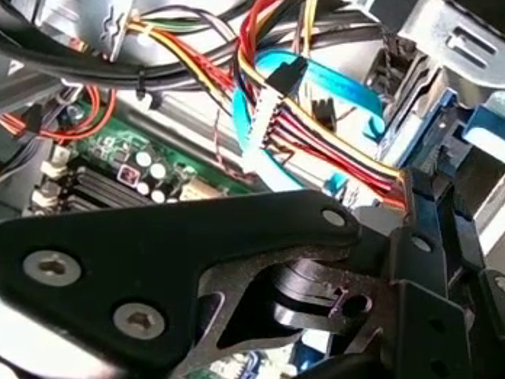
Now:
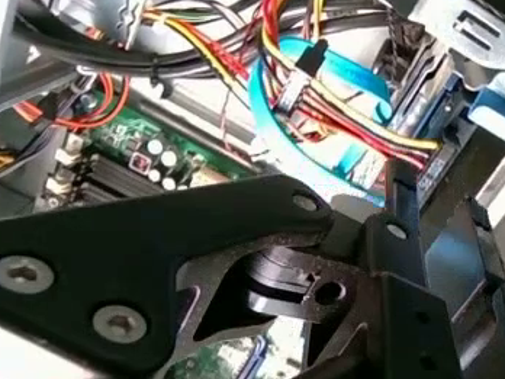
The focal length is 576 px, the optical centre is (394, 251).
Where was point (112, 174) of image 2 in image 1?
[99, 187]
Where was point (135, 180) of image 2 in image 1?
[123, 193]
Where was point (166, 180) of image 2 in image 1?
[155, 193]
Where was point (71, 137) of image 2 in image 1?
[58, 149]
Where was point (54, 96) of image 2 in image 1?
[38, 108]
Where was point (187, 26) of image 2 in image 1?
[173, 39]
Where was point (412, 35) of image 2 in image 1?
[406, 46]
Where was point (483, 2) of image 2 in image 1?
[478, 17]
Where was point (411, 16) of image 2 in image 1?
[401, 32]
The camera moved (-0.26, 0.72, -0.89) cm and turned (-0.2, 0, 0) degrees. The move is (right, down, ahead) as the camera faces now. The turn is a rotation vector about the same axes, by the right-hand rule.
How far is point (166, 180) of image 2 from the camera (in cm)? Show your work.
In image 1: (155, 193)
Lens distortion: small
With the camera's turn undone = (155, 193) rotated by (0.2, 0, 0) degrees = (155, 191)
Disparity in x = 155 − 166 = -11 px
Pixels from centre = 155 − 394 = -239 px
Depth = (focal length × move right − pixels from centre × move ahead) / disparity = (576 × (-0.26) − (-239) × (-0.89)) / (-11) = (-149.76 − 212.71) / (-11) = -362.47 / (-11) = 33.0 cm
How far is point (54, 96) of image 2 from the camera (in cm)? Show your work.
In image 1: (38, 108)
Lens distortion: too large to triangulate
Depth by eye ≈ 28.7 cm
